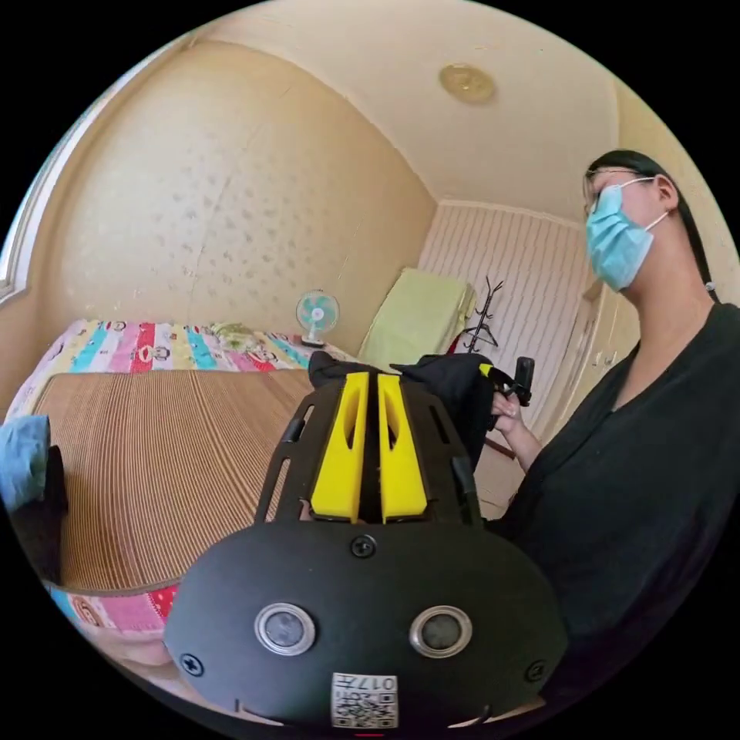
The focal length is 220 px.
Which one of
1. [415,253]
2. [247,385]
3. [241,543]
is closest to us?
[241,543]

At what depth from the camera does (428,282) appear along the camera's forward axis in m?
2.22

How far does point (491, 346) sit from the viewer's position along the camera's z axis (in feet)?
6.95

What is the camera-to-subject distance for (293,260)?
1.52m

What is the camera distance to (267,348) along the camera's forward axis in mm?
1320

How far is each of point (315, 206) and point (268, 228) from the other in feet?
1.45

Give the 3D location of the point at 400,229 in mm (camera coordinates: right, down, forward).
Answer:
(322, -1656, 2115)

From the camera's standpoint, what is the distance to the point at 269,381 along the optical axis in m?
0.94

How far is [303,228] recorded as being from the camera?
4.706 ft

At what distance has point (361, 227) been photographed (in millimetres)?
1787

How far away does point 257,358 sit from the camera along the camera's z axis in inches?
44.52

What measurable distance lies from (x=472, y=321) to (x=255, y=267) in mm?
2146

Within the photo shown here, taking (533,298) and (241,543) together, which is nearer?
(241,543)

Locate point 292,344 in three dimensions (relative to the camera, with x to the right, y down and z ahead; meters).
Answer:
(-0.597, -0.244, 1.563)

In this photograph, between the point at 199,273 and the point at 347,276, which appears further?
the point at 347,276

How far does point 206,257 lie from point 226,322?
48.6 centimetres

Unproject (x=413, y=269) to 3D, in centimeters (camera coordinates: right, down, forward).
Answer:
(49.0, -125.8, 235.4)

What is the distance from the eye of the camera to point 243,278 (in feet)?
4.30

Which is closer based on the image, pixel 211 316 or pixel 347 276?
pixel 211 316

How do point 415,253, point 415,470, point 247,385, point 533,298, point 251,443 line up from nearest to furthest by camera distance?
point 415,470 → point 251,443 → point 247,385 → point 533,298 → point 415,253

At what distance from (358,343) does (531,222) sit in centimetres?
259.9

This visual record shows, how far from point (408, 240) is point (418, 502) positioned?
9.198ft

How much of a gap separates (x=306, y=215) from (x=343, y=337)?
122.6cm
